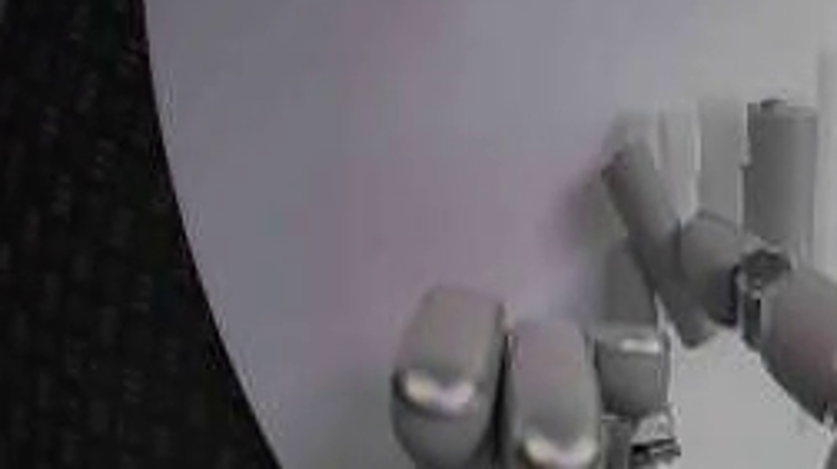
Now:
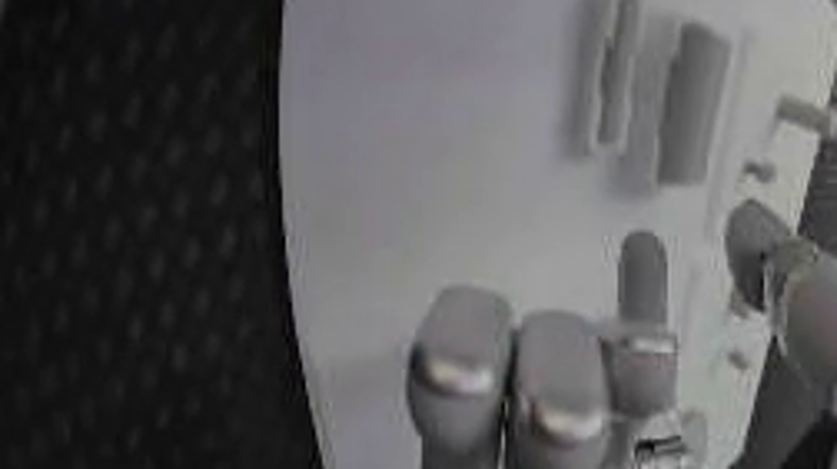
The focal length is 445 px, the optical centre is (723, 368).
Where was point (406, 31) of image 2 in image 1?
[402, 304]
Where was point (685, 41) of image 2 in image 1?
[757, 133]
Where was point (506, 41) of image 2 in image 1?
[532, 241]
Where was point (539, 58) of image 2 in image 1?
[581, 235]
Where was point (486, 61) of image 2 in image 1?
[514, 278]
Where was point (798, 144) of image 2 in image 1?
out of view
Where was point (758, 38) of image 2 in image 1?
out of view
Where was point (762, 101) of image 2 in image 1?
out of view
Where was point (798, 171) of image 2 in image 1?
out of view
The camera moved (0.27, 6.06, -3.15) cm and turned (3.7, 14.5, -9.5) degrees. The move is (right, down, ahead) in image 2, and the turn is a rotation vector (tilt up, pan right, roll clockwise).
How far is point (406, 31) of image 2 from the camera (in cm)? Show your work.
In image 1: (402, 304)
Lens distortion: too large to triangulate
Estimated depth: about 10.0 cm
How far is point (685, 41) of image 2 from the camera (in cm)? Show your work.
In image 1: (757, 133)
Lens distortion: too large to triangulate
Estimated depth: about 17.0 cm
